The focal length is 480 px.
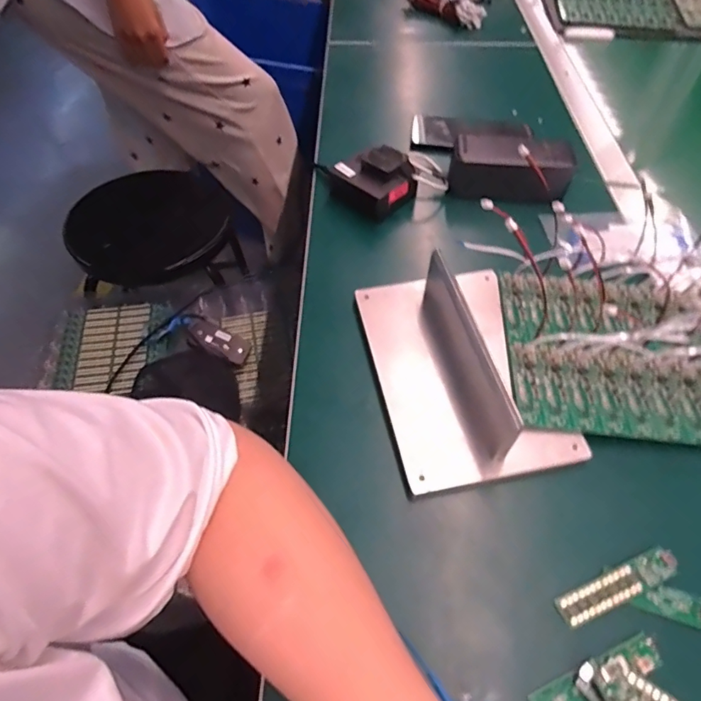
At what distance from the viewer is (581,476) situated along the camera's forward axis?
1.195 feet

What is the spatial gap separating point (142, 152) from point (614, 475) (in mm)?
1224

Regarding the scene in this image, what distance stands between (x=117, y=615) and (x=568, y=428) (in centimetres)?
31.9

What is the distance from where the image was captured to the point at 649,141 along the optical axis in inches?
51.45

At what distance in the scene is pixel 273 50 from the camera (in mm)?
1210

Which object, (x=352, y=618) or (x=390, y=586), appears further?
(x=390, y=586)

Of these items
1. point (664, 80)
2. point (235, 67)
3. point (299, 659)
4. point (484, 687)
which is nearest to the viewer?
point (299, 659)

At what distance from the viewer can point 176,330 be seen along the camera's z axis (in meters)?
0.855

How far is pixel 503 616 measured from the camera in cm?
30.9

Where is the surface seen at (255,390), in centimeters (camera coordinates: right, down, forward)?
(-16.0, 6.7, 80.9)

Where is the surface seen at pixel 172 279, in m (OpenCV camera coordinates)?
(-0.345, -0.138, 0.931)

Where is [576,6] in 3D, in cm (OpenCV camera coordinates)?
(39.8, -60.5, 84.8)

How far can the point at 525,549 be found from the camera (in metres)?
0.330

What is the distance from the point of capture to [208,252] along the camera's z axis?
3.004 feet

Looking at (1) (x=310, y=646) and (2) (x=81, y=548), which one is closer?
(2) (x=81, y=548)

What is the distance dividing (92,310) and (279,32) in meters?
0.847

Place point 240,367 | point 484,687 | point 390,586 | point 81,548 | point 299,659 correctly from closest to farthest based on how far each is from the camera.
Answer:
point 81,548, point 299,659, point 484,687, point 390,586, point 240,367

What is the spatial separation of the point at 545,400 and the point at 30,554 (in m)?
0.339

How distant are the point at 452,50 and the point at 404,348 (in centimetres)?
71.0

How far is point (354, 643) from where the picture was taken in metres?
0.254

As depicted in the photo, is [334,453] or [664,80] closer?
[334,453]

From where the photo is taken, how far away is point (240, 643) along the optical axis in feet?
0.833

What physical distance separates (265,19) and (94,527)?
137.0cm
